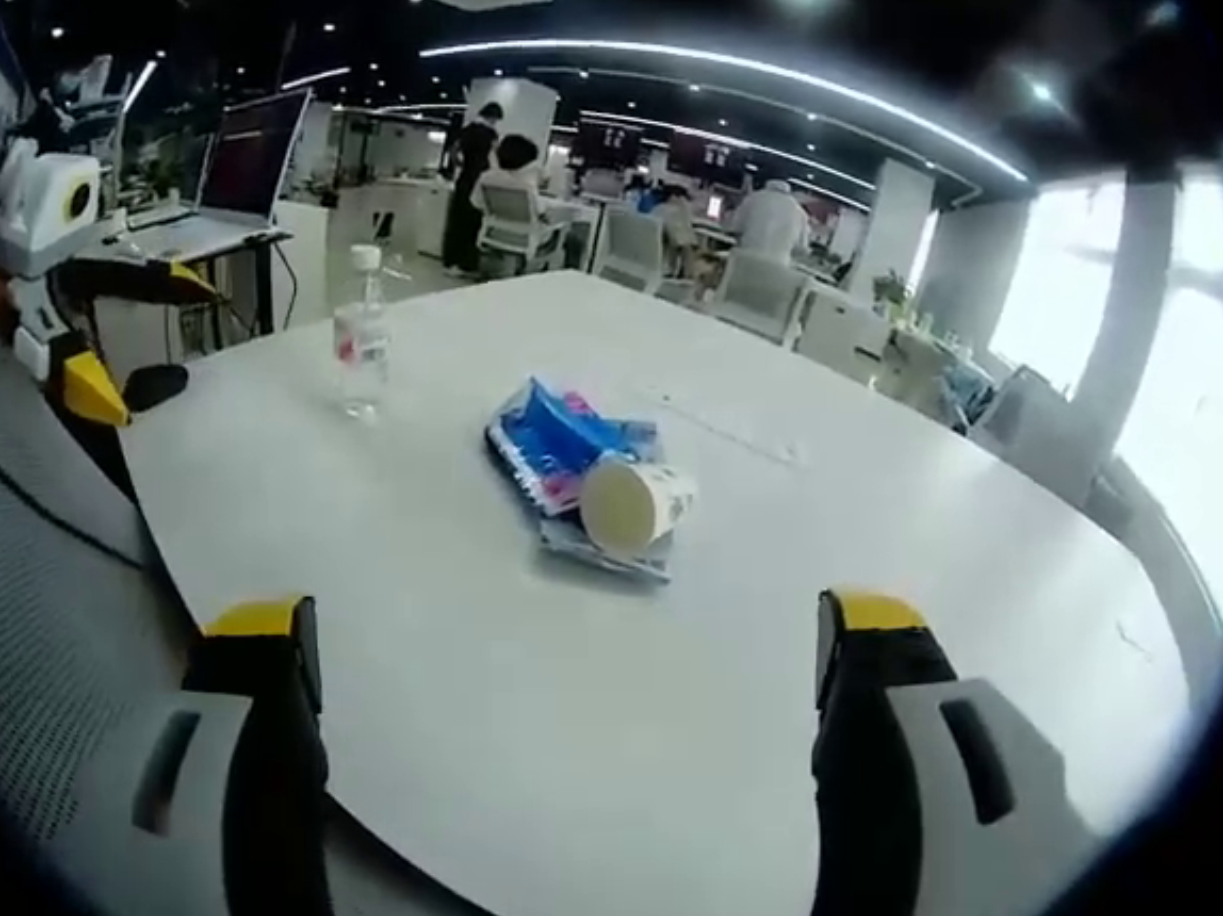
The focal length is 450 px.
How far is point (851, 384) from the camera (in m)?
0.929
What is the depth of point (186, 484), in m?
0.297
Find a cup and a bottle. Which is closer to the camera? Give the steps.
Cup: pixel (633, 501), depth ≈ 31.6 cm
Bottle: pixel (359, 322), depth ≈ 39.6 cm
Compare the depths: 31.6 < 39.6
Answer: cup
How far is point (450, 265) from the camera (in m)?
3.811
